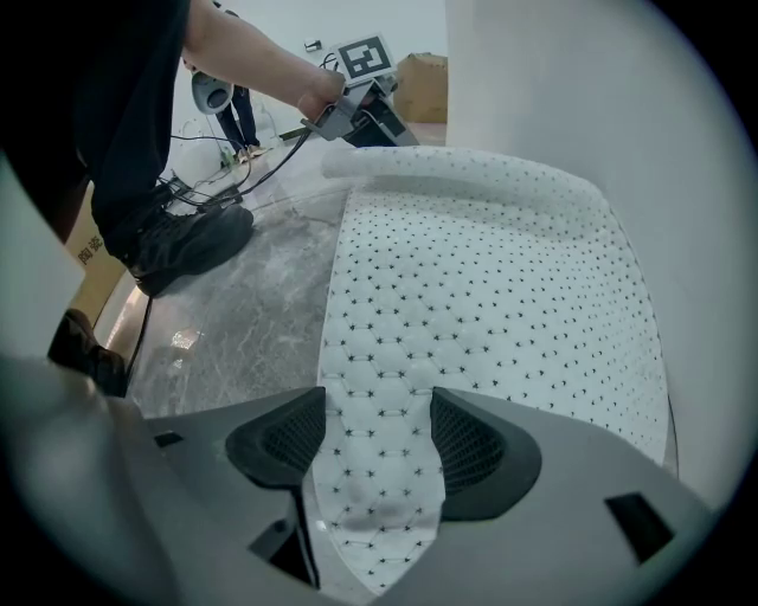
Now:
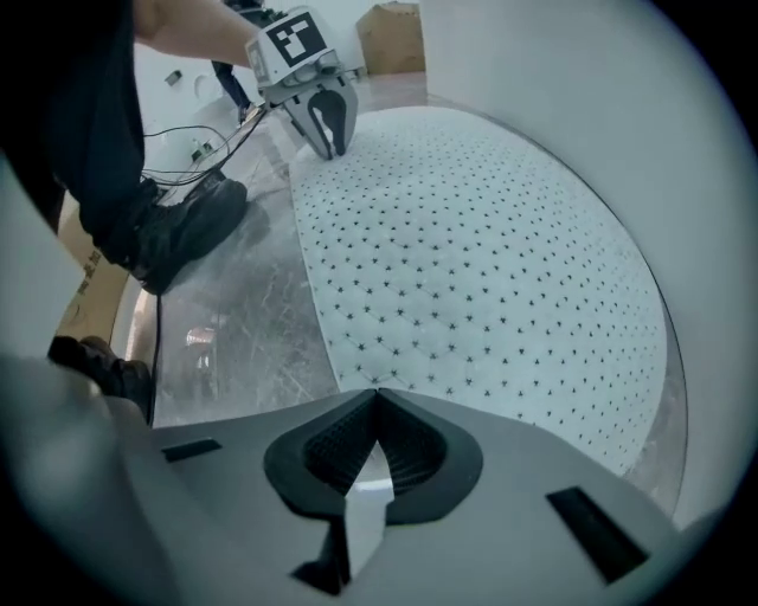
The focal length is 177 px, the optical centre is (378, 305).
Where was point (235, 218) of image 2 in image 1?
[235, 245]
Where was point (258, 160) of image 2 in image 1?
[272, 190]
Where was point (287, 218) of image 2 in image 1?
[283, 257]
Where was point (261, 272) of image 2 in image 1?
[245, 311]
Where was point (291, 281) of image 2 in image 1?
[271, 329]
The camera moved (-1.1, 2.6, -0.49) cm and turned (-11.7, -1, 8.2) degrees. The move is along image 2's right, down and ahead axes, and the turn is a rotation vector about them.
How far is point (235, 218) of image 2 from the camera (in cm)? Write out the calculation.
Same point in image 1: (235, 245)
Lens distortion: too large to triangulate
Depth by eye ≈ 20.2 cm
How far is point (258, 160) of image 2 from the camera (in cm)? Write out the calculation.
Same point in image 1: (272, 190)
Lens distortion: too large to triangulate
Depth by eye ≈ 31.1 cm
